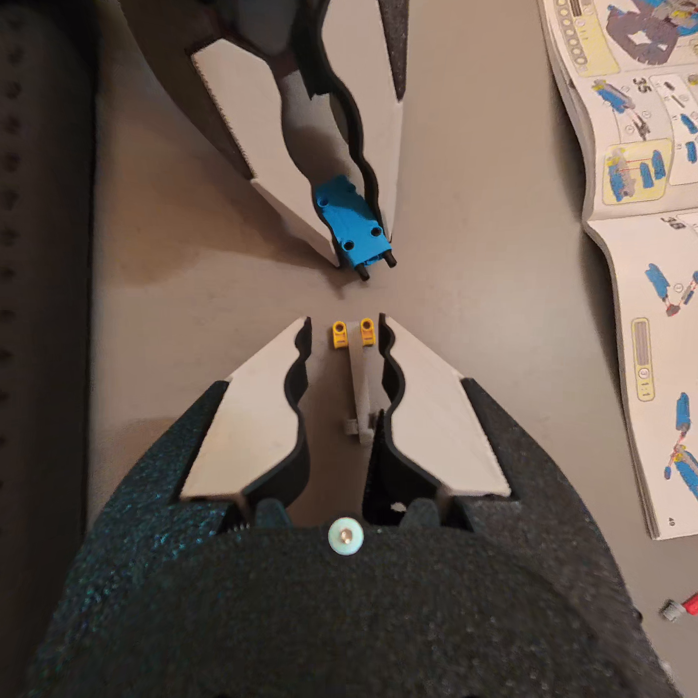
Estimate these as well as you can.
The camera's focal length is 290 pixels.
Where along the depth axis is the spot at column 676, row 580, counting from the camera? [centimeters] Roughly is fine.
16 centimeters
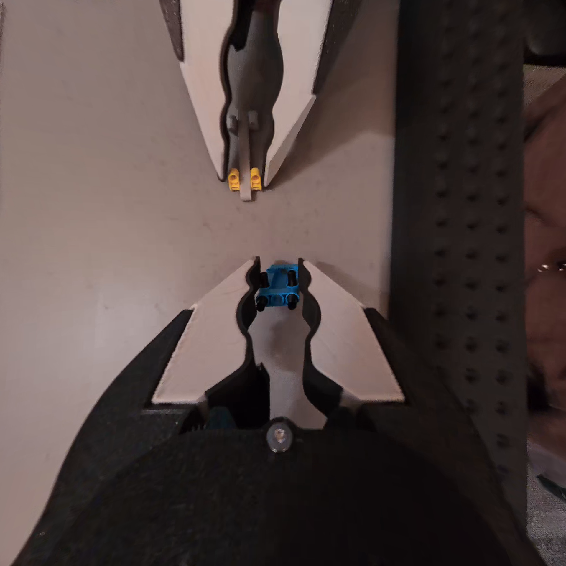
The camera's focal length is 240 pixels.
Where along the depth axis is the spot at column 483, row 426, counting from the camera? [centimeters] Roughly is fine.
16 centimeters
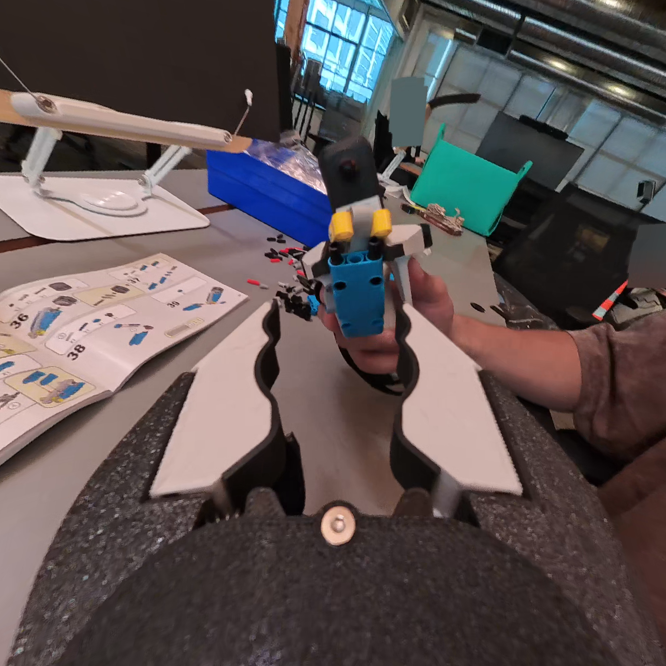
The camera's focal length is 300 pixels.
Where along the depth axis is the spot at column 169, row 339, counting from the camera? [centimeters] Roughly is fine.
27 centimeters
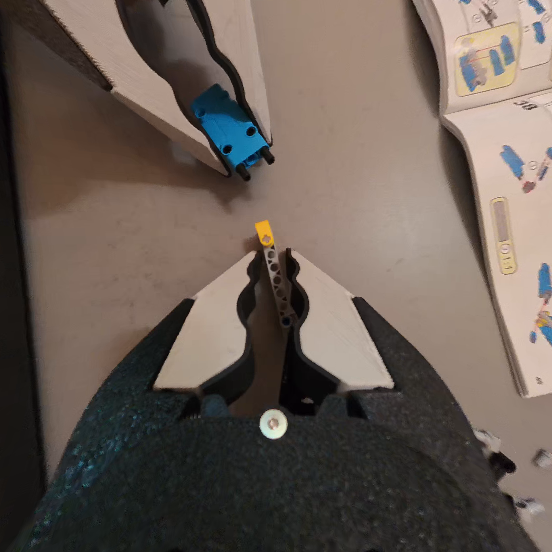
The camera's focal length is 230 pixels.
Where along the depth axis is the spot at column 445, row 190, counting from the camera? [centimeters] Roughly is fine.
15 centimeters
